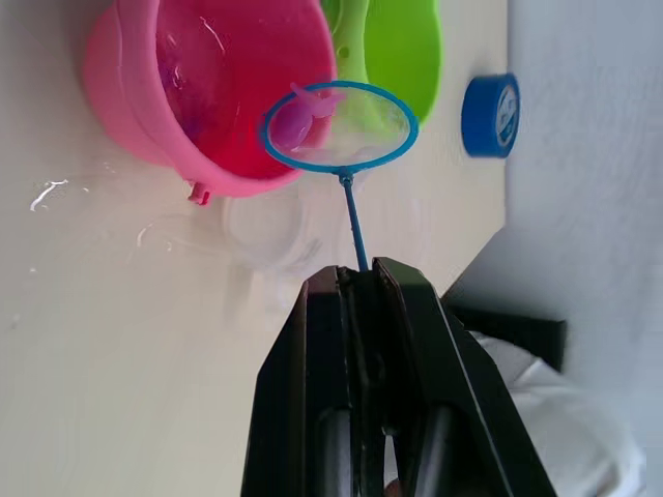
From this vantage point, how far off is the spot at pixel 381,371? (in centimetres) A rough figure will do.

7

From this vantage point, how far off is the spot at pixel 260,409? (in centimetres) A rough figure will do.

6

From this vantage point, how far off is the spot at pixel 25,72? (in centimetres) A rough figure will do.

17

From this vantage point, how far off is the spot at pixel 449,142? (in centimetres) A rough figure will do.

53

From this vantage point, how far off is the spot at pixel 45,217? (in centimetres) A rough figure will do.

19

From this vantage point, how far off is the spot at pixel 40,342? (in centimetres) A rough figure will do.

19

